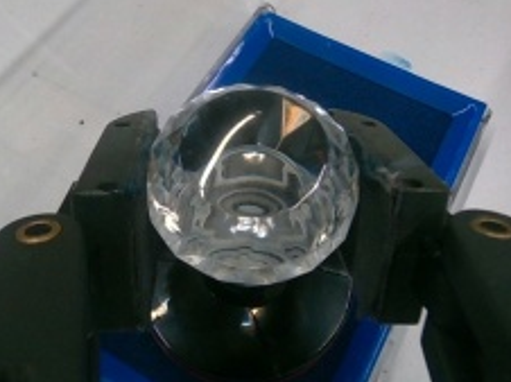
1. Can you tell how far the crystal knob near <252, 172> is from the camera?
about 8.7 centimeters
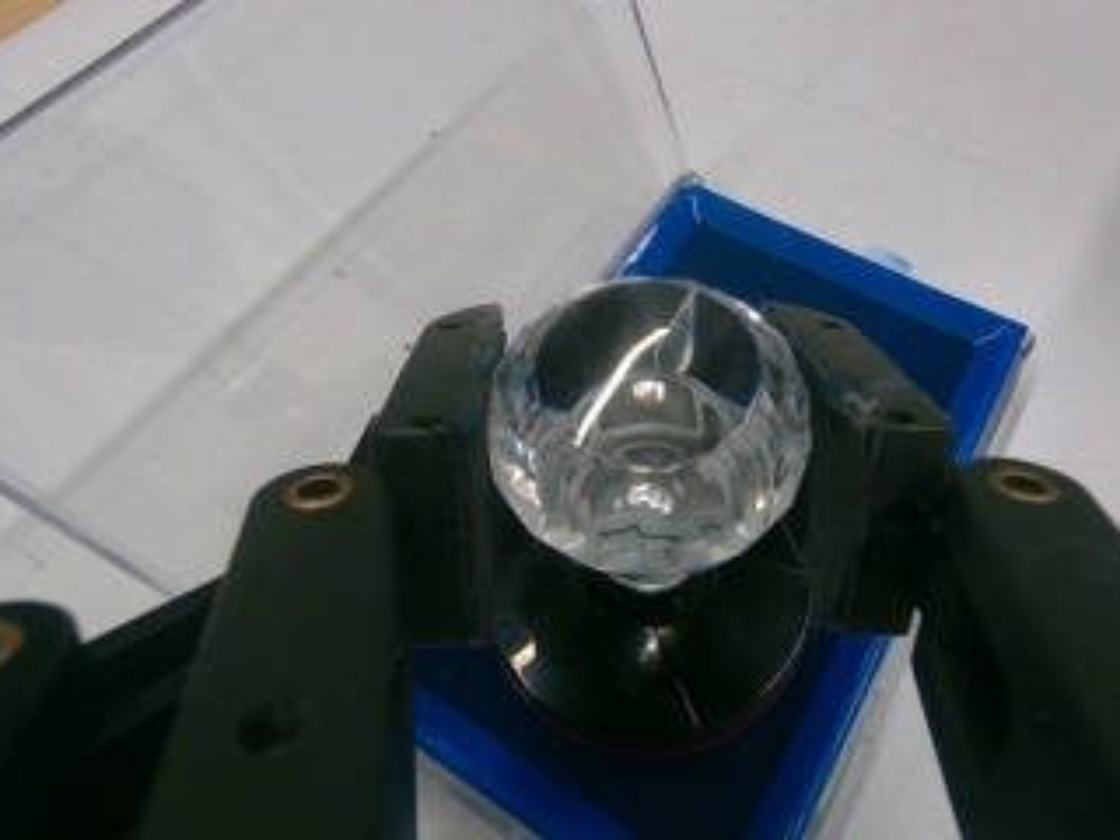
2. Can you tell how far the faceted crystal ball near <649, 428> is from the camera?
about 8.7 centimeters
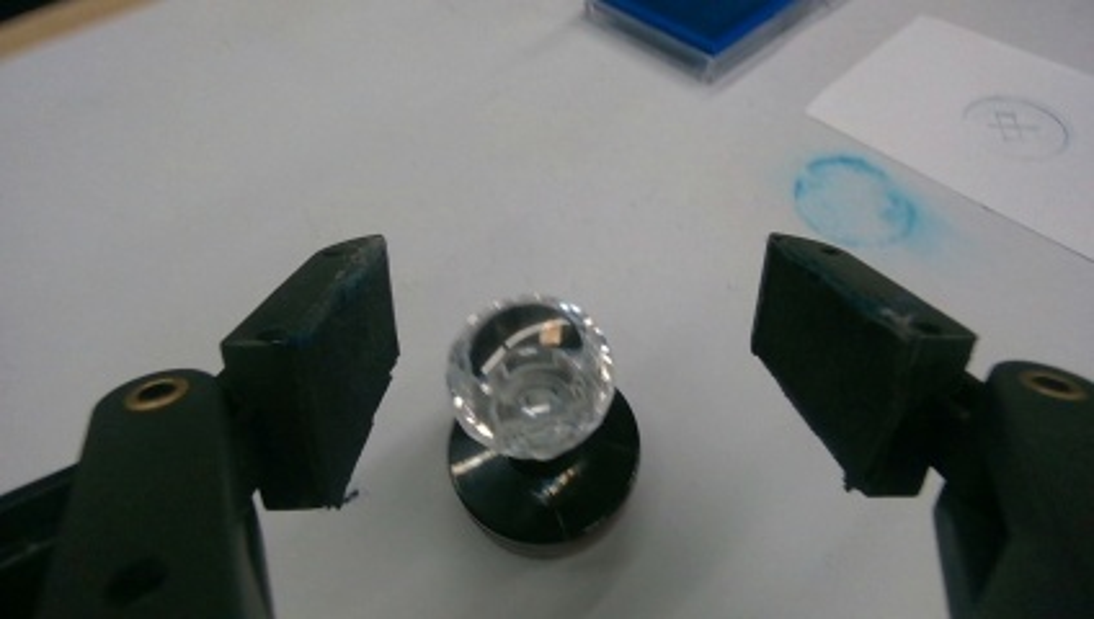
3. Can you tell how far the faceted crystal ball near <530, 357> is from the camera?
about 12.8 centimeters
